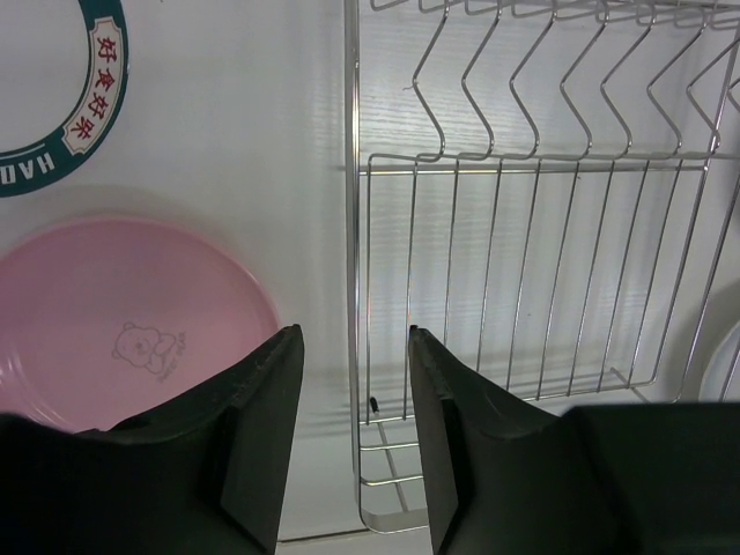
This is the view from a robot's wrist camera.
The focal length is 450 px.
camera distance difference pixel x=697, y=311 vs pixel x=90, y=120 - 15.7 cm
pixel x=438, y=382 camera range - 9.4 cm
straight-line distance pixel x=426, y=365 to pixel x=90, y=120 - 26.6 cm
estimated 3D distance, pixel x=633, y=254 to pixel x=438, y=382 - 35.9 cm
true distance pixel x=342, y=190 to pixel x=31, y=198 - 19.1 cm
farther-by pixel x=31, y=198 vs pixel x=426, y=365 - 16.4 cm
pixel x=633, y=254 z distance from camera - 38.4 cm
